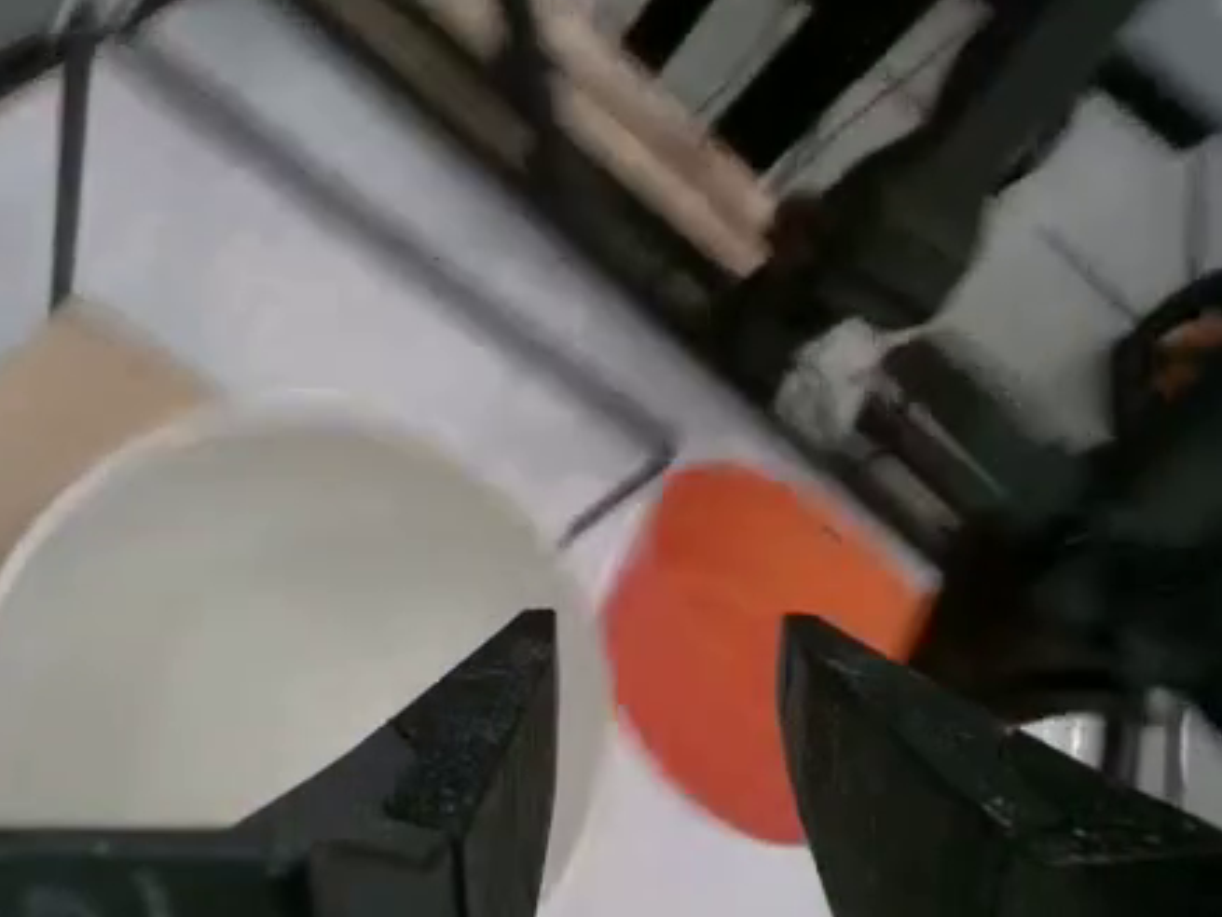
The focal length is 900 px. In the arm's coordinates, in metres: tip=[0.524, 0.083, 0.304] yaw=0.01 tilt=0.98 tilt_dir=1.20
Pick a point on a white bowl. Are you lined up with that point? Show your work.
White bowl: at (322, 515)
Where the gripper would land if lowered vertically: (214, 890)
Error right in the image ≈ -0.012 m, after correcting for the viewing angle (in raw pixels, the point is right of the landing spot)
Error up in the image ≈ 0.087 m
Image right, in the arm's axes = (cos(yaw), sin(yaw)) = (cos(0.01), sin(0.01)) = (1.000, 0.010)
Image up, in the arm's axes = (-sin(yaw), cos(yaw)) = (-0.010, 1.000)
Move = error right * image right + error up * image up = -0.012 * (1.000, 0.010) + 0.087 * (-0.010, 1.000) = (-0.013, 0.087) m
Target = tip + move = (0.524, 0.083) + (-0.013, 0.087) = (0.511, 0.170) m
Length of the move = sqrt((-0.013)^2 + 0.087^2) = 0.088 m
Lined up (within 0.02 m)? 0.088 >= 0.02, so no
